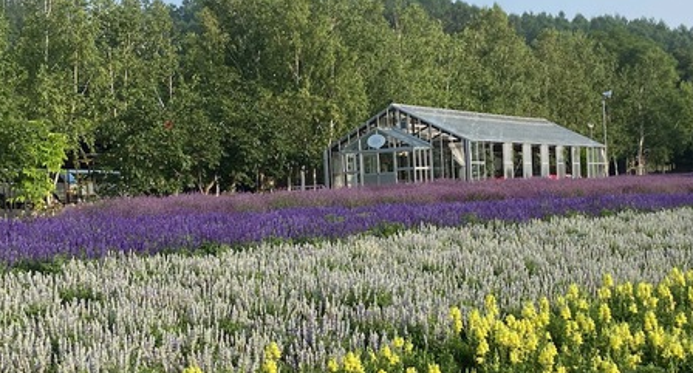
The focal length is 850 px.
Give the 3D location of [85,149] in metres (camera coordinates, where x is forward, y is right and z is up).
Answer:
(39.19, -11.43, 1.64)

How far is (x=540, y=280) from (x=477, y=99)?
50.4 meters

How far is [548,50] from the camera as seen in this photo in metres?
65.3

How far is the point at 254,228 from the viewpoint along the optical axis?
39.8 ft

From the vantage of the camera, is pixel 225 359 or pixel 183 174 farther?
pixel 183 174

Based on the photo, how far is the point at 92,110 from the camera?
117 ft

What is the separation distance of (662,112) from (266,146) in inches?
1629

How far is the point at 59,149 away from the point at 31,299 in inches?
762

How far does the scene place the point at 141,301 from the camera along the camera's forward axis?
7.15 meters

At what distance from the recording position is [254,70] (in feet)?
154

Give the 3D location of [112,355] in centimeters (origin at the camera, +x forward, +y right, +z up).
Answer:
(516, -136, -99)

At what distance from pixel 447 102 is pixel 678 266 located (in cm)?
4488

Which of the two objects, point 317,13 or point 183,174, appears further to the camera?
point 317,13

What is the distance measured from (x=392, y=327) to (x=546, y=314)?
3.58 feet

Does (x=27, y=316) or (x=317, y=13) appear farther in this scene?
(x=317, y=13)

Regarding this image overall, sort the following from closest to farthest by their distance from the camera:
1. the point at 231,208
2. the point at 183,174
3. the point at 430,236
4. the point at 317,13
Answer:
the point at 430,236, the point at 231,208, the point at 183,174, the point at 317,13

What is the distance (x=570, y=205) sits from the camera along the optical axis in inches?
634

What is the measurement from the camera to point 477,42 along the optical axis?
62868 millimetres

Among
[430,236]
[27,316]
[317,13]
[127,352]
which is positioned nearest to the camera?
[127,352]

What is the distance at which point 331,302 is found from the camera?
272 inches

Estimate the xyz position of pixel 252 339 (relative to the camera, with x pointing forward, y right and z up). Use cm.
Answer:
(551, -59, -98)

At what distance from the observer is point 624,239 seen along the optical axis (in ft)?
35.0

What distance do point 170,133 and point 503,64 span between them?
114 ft
